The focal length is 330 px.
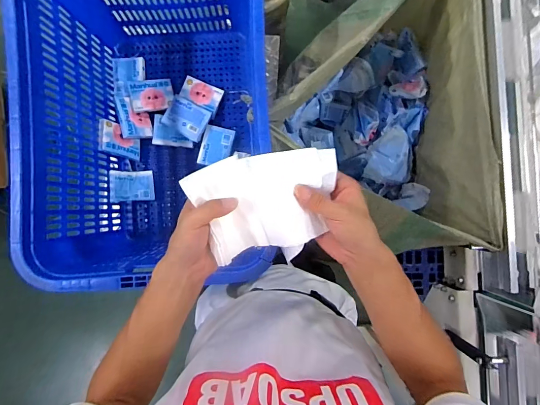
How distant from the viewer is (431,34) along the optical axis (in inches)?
31.63

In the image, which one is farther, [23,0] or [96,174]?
[96,174]

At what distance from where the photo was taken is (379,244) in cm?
38.6

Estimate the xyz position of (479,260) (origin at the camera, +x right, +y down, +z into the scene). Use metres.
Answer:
(0.429, 0.118, 0.671)

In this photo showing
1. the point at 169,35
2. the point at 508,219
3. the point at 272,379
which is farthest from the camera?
the point at 169,35

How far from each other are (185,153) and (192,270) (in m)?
0.730

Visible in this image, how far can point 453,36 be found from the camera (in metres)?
0.698

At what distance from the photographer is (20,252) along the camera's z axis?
2.118 ft

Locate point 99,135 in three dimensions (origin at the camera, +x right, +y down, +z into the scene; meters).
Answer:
(-0.477, -0.186, 0.915)

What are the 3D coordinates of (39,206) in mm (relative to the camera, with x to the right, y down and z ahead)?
(-483, 9, 688)

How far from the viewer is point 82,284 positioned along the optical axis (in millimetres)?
632

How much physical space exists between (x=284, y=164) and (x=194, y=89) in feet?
2.381

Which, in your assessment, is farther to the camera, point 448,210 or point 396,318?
point 448,210

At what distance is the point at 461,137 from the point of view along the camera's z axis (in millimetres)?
672

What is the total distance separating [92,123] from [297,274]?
0.681 m

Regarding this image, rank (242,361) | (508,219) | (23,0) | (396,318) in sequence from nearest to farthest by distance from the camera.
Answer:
1. (242,361)
2. (396,318)
3. (508,219)
4. (23,0)

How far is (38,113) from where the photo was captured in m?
0.692

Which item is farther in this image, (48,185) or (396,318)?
(48,185)

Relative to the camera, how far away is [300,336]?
436 mm

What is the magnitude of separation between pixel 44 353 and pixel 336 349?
237.6cm

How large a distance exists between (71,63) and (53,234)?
1.397 feet

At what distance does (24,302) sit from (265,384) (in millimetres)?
2325

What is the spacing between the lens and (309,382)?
34.7 cm
